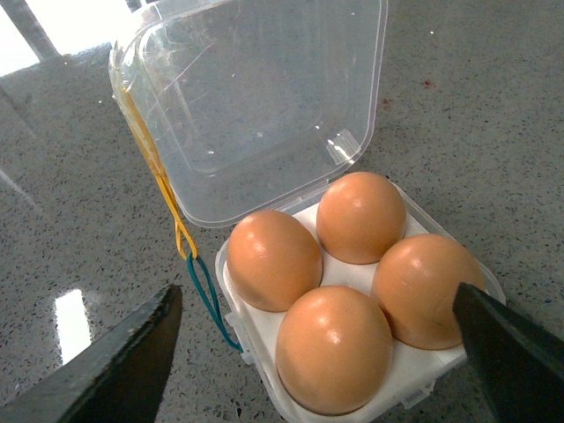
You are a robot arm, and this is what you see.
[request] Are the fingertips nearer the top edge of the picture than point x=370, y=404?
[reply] Yes.
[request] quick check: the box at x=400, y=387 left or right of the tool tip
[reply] Right, I think.
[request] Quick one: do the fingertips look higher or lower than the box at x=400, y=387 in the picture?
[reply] The fingertips are higher in the picture.
